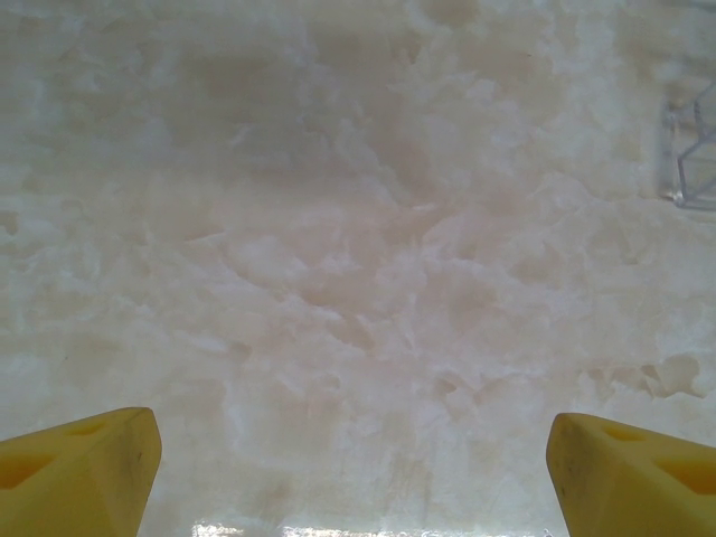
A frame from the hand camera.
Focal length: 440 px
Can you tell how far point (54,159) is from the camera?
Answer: Approx. 0.247 m.
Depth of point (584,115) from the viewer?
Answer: Approx. 0.283 m.
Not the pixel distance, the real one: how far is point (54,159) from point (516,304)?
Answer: Approx. 0.283 m.
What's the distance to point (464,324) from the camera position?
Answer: Approx. 0.265 m.
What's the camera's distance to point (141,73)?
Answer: Approx. 0.256 m.
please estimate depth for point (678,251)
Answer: Approx. 0.283 m.
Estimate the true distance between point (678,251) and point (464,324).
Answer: Approx. 0.153 m.
